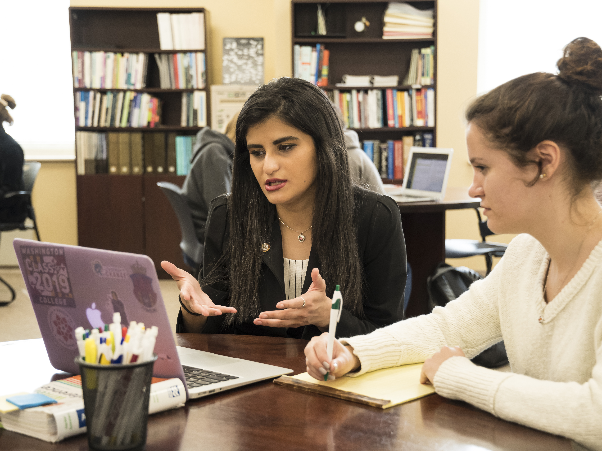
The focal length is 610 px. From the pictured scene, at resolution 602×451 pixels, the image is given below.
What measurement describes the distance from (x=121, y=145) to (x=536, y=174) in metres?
4.35

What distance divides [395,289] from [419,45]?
363 cm

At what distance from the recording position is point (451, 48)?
15.4 ft

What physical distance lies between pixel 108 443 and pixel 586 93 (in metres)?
0.83

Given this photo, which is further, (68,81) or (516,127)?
(68,81)

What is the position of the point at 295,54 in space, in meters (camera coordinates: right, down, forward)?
(-0.04, -1.28, 4.54)

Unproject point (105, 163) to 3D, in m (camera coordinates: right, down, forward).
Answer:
(-1.59, -0.50, 4.93)

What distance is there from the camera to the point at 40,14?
17.4ft

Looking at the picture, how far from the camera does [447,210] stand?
3.70m

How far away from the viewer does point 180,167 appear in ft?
16.0

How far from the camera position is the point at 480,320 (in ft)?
3.64

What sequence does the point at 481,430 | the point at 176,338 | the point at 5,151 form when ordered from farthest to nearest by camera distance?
the point at 5,151
the point at 176,338
the point at 481,430

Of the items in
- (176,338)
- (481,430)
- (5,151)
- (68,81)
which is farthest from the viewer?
(68,81)

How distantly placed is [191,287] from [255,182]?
42cm

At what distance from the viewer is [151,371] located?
691 mm

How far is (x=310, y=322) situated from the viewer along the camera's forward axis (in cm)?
122

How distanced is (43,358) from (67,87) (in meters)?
4.81

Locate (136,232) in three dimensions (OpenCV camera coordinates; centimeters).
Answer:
(-135, 6, 495)

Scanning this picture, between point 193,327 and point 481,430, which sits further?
point 193,327

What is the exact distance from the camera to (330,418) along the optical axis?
83 centimetres

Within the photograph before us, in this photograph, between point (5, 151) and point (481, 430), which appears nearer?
point (481, 430)

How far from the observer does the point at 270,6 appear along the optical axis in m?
5.13

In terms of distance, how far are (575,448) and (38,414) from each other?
28.0 inches
